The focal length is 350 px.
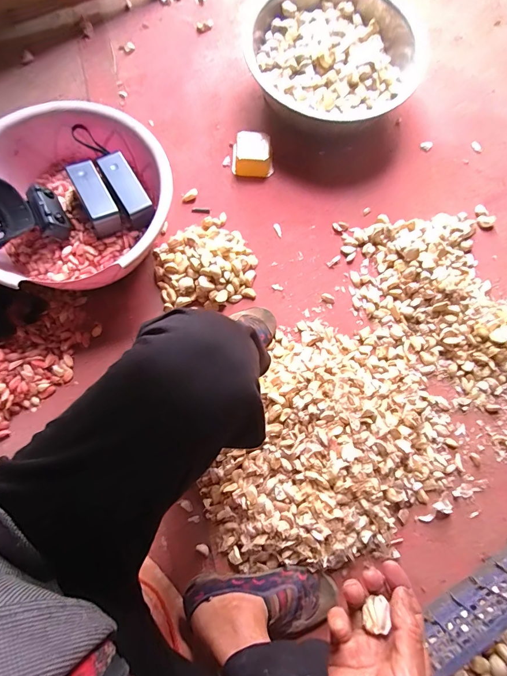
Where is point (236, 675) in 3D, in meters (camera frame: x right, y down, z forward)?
(-0.020, 0.397, 0.396)

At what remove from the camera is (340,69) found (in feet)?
2.64

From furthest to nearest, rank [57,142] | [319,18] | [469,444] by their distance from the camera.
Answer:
[319,18], [57,142], [469,444]

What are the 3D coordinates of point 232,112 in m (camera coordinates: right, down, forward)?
(-0.050, -0.525, 0.854)

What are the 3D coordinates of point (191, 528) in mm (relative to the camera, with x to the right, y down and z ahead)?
(-107, 331, 599)

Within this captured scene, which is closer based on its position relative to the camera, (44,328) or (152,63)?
(44,328)

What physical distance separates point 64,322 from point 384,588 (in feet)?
2.19

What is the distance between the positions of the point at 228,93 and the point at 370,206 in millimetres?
438

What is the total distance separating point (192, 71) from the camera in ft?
2.95

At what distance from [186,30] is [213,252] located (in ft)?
2.19

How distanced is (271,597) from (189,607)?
0.12 m

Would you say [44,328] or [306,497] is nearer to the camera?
[306,497]

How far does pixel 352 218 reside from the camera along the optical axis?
31.14 inches

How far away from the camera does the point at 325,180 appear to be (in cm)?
82.0

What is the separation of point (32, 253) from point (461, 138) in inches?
38.49

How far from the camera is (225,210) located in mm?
784

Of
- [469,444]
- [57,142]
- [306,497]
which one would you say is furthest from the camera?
[57,142]

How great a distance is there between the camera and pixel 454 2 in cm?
100.3

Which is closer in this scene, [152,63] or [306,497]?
[306,497]

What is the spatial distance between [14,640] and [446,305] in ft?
2.45

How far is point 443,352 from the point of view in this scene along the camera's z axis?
689mm

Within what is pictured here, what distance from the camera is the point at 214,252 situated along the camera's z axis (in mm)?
701

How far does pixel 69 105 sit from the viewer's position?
26.67 inches
